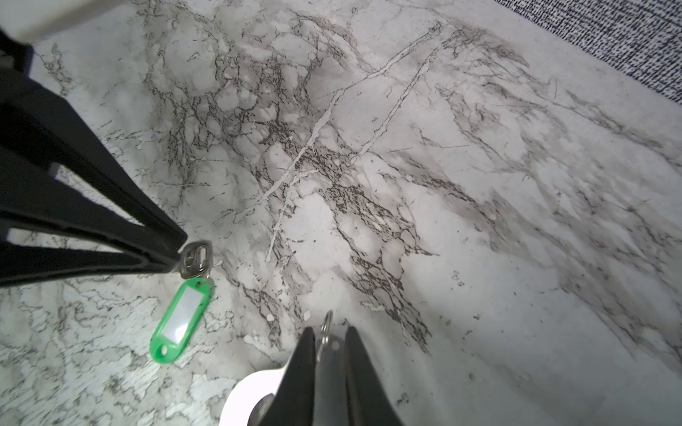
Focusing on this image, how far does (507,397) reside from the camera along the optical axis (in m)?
0.142

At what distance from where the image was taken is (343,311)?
0.517 ft

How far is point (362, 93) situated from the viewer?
0.765ft

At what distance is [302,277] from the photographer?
16.6cm

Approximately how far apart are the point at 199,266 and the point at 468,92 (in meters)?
0.272

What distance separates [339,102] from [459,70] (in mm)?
129

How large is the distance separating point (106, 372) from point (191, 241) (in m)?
0.084

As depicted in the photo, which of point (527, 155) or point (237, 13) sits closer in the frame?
point (527, 155)

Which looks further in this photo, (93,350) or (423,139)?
(423,139)

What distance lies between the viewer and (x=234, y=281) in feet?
0.537

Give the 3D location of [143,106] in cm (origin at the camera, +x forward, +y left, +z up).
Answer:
(22.6, 19.7, 9.9)

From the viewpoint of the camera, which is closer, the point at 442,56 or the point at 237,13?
the point at 442,56

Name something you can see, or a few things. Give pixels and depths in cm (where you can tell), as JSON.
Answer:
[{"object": "green-tagged key", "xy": [195, 258], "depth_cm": 16.1}, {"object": "small wire ring", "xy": [326, 324]}]

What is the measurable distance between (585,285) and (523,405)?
85 millimetres

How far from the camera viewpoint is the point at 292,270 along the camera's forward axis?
0.167 m

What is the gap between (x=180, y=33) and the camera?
0.271 meters

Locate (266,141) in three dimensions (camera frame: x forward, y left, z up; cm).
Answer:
(21.0, 6.7, 6.0)

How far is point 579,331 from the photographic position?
15.6 cm
